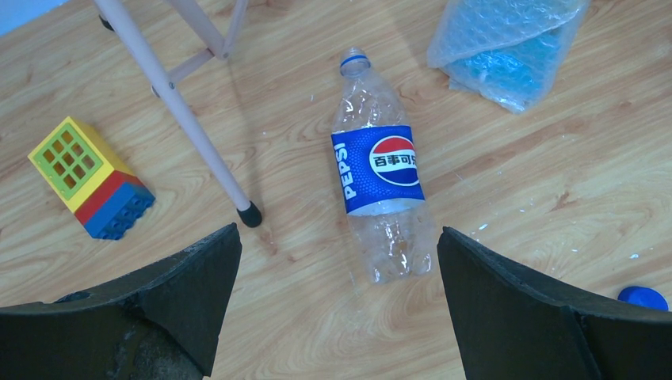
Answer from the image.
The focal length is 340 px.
> In the frame, is the bottle to the right or to the left of the blue cap located at <640, 296>?
left
> Relative to the photo, should the bottle be pushed down or up so it arrives at the blue cap located at <640, 296>?
down
